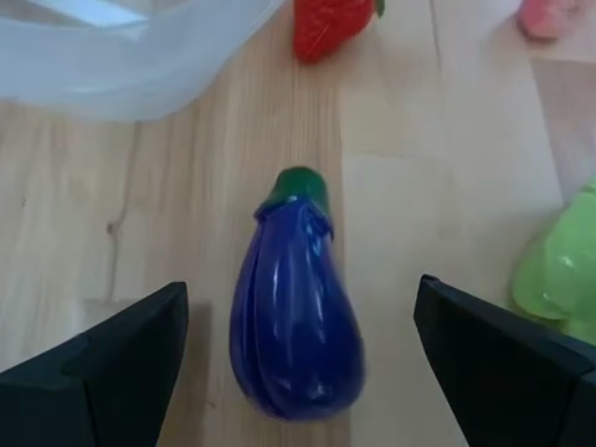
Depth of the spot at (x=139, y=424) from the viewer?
7.3 cm
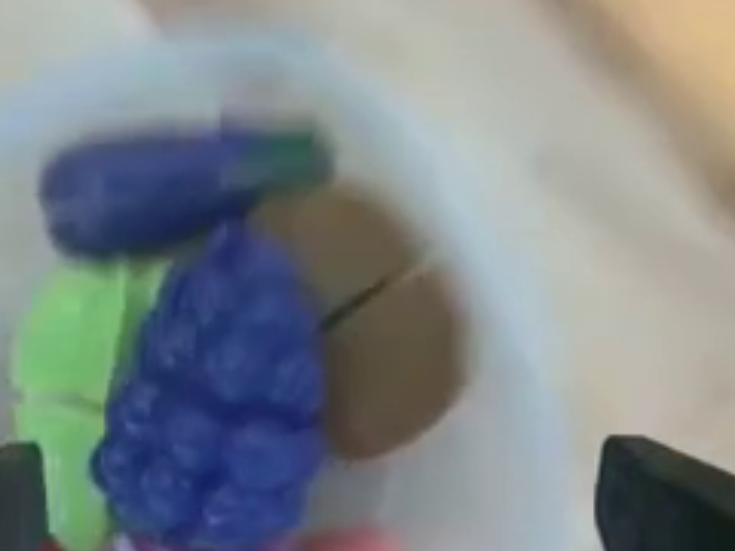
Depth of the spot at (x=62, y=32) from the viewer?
27.7 cm
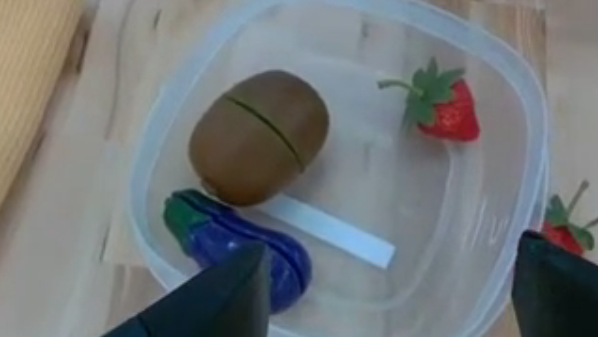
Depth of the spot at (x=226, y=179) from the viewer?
26.3 cm
